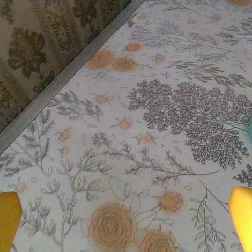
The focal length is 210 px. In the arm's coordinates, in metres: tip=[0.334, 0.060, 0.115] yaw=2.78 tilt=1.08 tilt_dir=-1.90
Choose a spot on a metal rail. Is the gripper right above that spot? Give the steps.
Metal rail: pixel (48, 96)
Where the gripper would land: (129, 234)
Gap right in the picture ≈ -0.101 m
Gap up in the picture ≈ 0.163 m
Picture right, in the arm's axes = (cos(yaw), sin(yaw)) = (cos(2.78), sin(2.78)) = (-0.935, 0.354)
Picture up, in the arm's axes = (-sin(yaw), cos(yaw)) = (-0.354, -0.935)
Move = gap right · picture right + gap up · picture up = -0.101 · (-0.935, 0.354) + 0.163 · (-0.354, -0.935) = (0.037, -0.188) m
New position = tip + move = (0.334, 0.060) + (0.037, -0.188) = (0.371, -0.128) m
Length of the move = √(0.037² + (-0.188)²) = 0.192 m
Lined up (within 0.02 m)? 0.192 ≥ 0.02, so no
